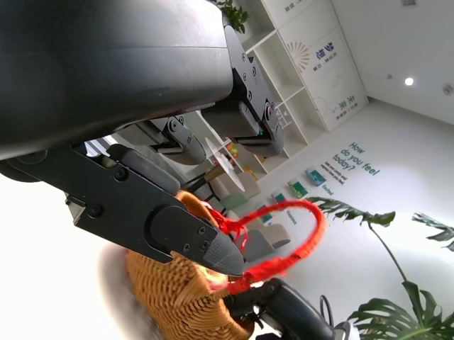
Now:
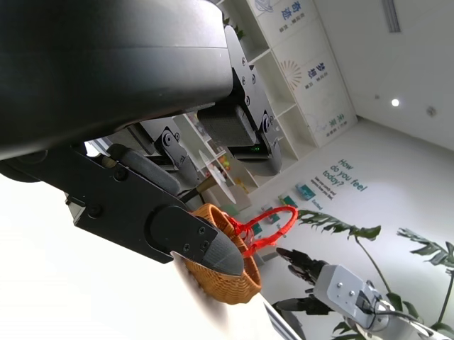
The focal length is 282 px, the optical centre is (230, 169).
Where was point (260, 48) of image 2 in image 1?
[266, 30]
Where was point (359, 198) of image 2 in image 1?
[371, 182]
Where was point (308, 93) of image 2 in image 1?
[316, 76]
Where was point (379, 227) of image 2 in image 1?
[393, 212]
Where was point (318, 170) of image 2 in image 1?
[328, 154]
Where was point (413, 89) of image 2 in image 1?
[429, 66]
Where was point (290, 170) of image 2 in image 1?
[299, 155]
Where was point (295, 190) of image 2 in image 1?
[305, 176]
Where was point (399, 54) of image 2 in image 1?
[413, 29]
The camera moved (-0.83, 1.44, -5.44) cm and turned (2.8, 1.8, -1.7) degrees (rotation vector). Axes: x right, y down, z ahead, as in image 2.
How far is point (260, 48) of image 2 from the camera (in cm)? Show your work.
In image 1: (266, 30)
Lens distortion: small
Corrected for the turn = (266, 30) rotated by (-2.8, -1.8, 1.7) degrees = (260, 48)
Parallax in x = 260 - 260 = 0 px, too small to triangulate
Estimated depth ≈ 366.7 cm
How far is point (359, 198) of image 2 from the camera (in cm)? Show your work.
In image 1: (371, 182)
Lens distortion: small
Corrected for the turn = (371, 182) rotated by (-2.8, -1.8, 1.7) degrees = (360, 200)
Parallax in y = 200 - 198 = 2 px, too small to triangulate
Estimated depth ≈ 319.2 cm
